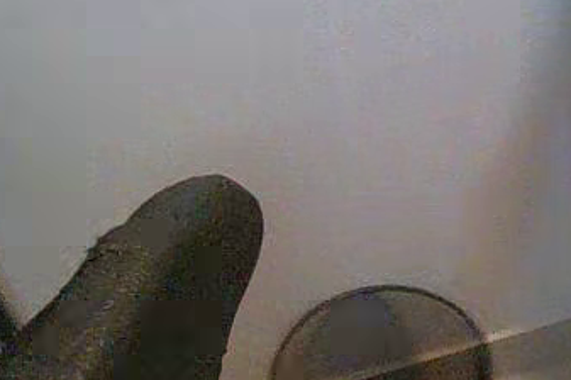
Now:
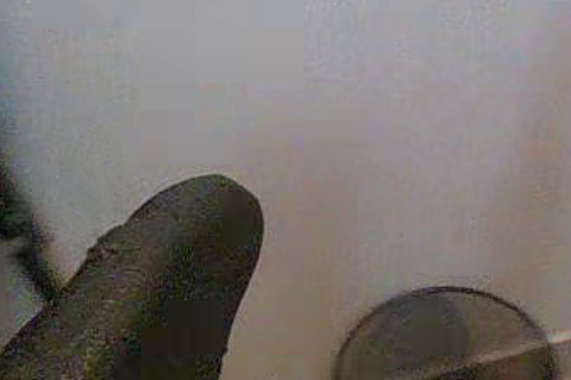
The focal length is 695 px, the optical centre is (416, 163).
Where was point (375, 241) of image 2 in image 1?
[314, 241]
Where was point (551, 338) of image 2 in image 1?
[491, 336]
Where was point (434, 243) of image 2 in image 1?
[373, 242]
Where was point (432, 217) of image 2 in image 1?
[371, 217]
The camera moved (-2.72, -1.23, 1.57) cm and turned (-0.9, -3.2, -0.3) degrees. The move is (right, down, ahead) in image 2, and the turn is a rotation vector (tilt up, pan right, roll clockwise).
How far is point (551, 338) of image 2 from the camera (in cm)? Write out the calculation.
Match in image 1: (491, 336)
Lens distortion: small
With the camera's turn undone = (491, 336) rotated by (0.9, 3.2, 0.3) degrees = (529, 326)
Shift in x = 529 - 551 = -22 px
Pixels from centre = 529 - 416 = 113 px
Depth = (focal length * move right - pixels from centre * move ahead) / shift = (695 * (-2.72) - 113 * 1.57) / (-22) = (-1890.4 - 177.41) / (-22) = -2067.81 / (-22) = 94.0 cm
